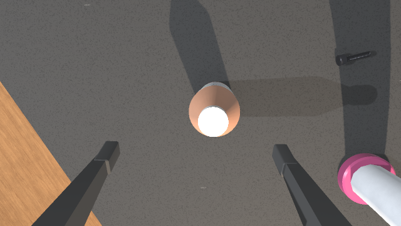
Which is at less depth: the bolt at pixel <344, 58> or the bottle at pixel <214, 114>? the bottle
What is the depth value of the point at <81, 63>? 0.439m
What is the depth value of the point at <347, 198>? 0.445m
